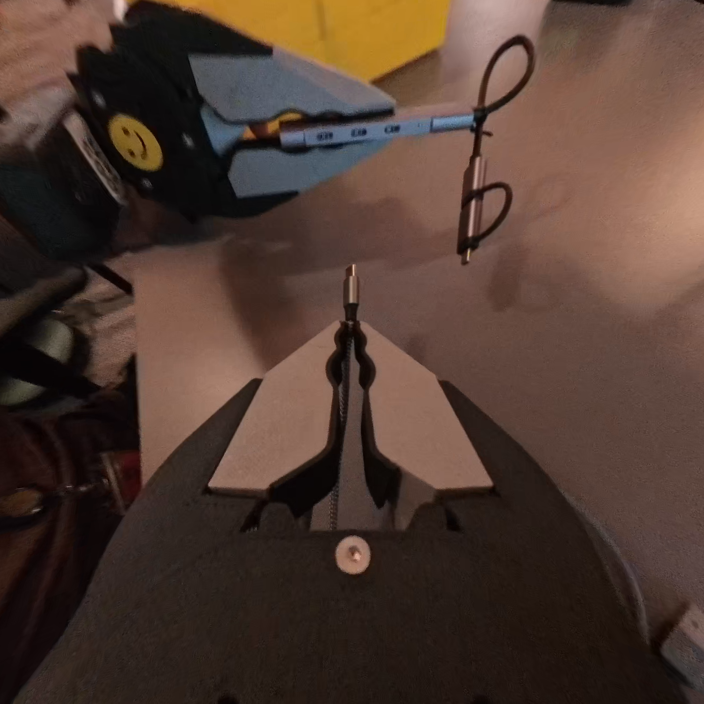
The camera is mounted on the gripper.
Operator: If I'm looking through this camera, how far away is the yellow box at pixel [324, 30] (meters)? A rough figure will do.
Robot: I'd estimate 0.25m.
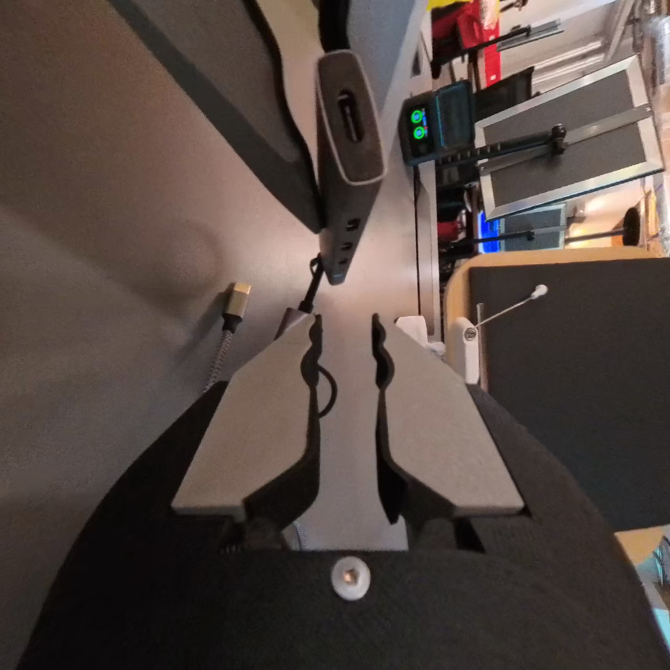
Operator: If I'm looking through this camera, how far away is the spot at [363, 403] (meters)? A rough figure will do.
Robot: I'd estimate 0.31m.
